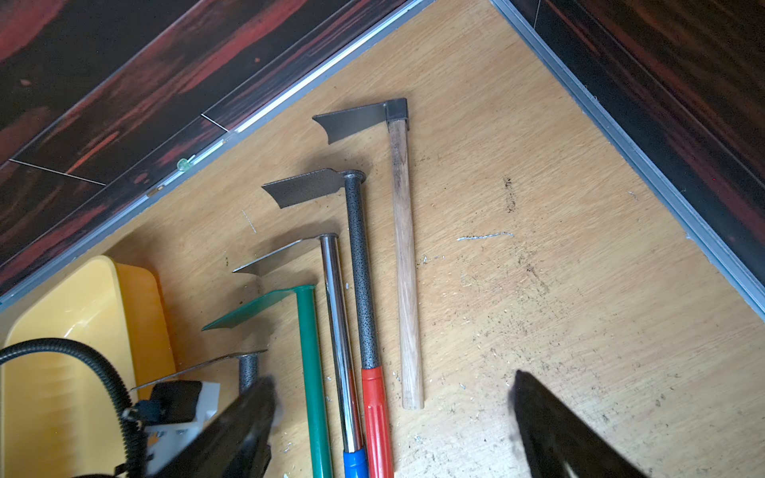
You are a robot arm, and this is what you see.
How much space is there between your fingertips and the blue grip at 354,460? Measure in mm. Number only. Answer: 273
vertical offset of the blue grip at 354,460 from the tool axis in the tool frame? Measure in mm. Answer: down: 251
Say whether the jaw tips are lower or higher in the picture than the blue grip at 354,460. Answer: higher
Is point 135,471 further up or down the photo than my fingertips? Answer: down
